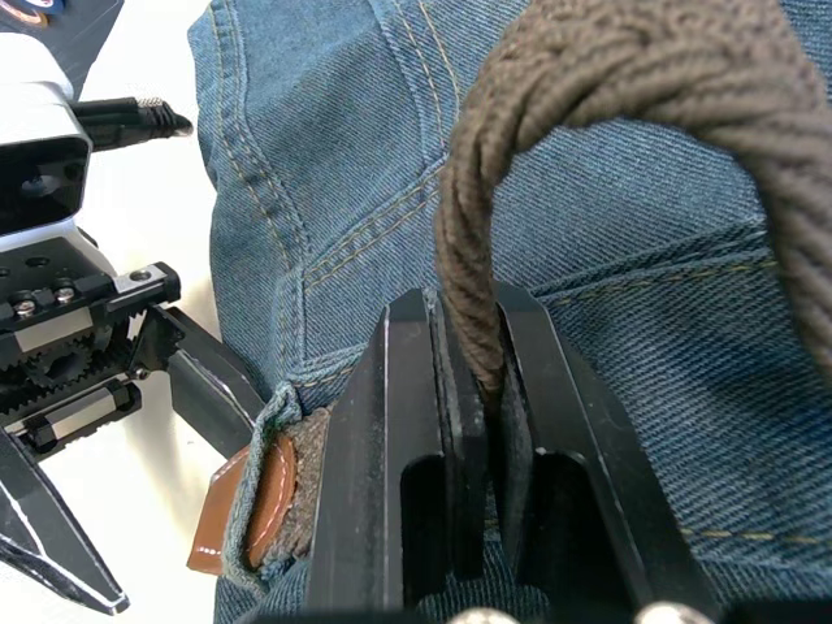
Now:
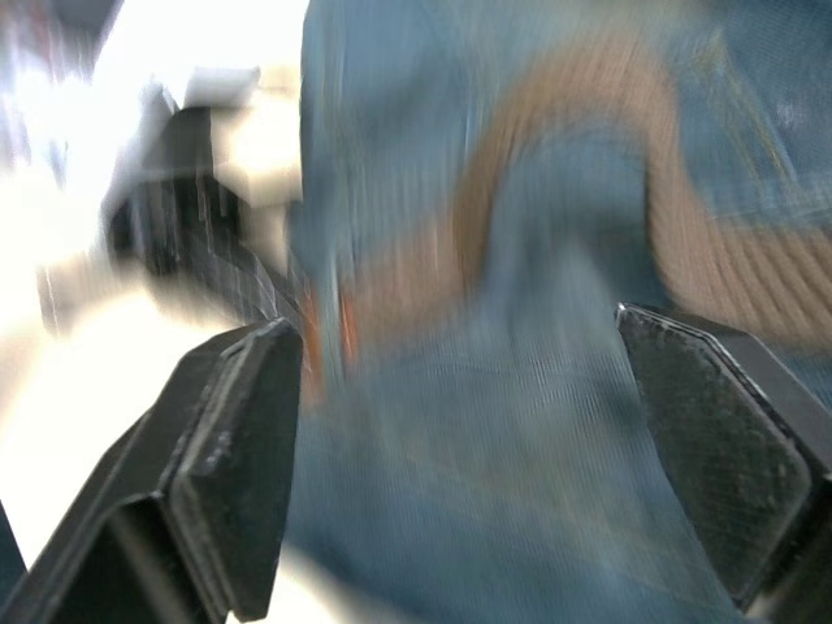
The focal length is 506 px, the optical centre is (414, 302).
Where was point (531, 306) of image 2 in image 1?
hidden
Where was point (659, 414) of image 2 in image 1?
on the gripper
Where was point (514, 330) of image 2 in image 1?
hidden
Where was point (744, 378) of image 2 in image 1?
on the gripper
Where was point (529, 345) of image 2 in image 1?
hidden
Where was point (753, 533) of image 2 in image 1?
on the gripper
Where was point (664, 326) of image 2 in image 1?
on the gripper
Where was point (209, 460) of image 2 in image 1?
on the gripper
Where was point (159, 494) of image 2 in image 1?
on the gripper
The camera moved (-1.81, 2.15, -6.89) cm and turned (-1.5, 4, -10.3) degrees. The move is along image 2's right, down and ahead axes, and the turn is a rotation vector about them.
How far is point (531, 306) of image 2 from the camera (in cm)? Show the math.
In image 1: hidden, so can't triangulate
Depth ≈ 17.5 cm
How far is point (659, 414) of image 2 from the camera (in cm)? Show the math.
In image 1: it moves with the camera, so can't triangulate
Depth ≈ 8.9 cm
